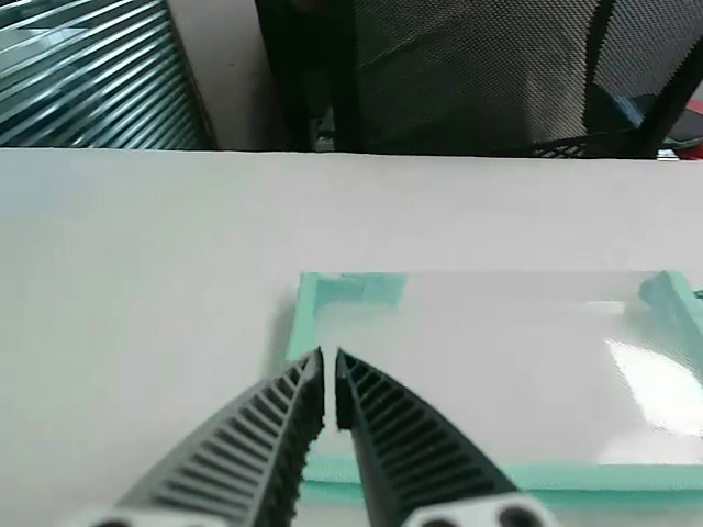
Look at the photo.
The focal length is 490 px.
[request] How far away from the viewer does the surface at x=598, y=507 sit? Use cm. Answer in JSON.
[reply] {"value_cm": 21.1}
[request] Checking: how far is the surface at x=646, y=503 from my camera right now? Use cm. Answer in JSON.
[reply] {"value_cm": 21.1}
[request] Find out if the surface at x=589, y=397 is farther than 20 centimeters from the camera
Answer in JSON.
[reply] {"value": true}
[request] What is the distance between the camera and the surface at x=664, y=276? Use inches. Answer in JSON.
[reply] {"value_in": 12.0}
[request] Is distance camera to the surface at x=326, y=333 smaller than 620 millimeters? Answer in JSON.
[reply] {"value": true}
